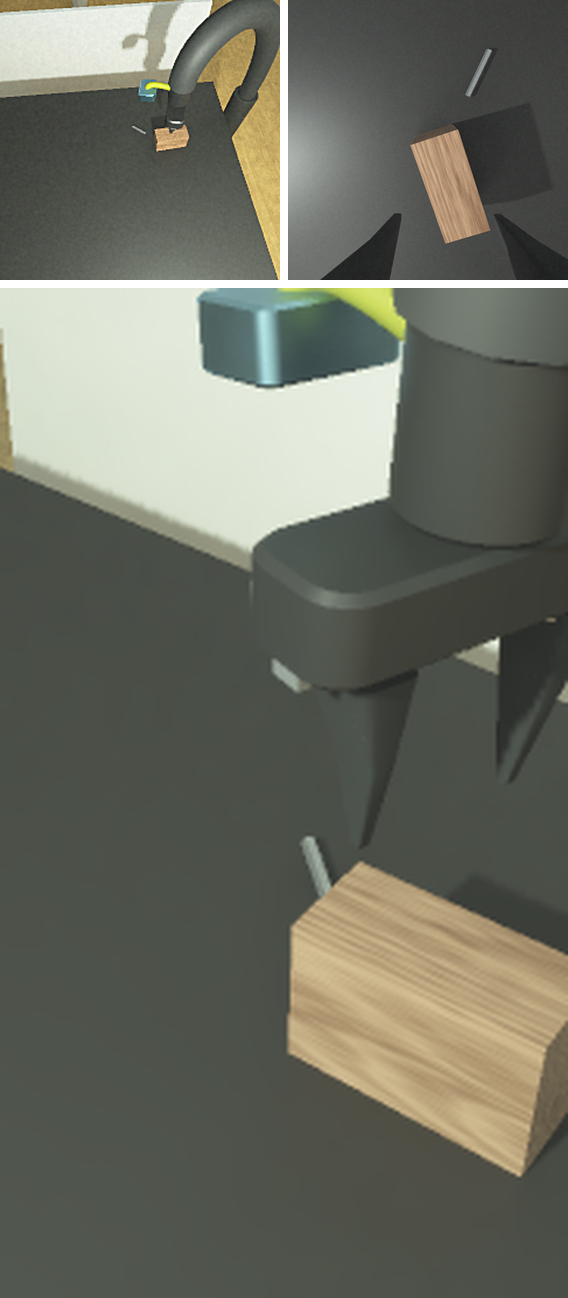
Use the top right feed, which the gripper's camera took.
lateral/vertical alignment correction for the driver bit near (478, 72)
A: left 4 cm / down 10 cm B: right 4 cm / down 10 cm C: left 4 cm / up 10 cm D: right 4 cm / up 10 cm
D: right 4 cm / up 10 cm
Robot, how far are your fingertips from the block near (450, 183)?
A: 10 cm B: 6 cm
B: 6 cm
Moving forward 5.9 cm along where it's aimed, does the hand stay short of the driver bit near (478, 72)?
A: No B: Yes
B: Yes
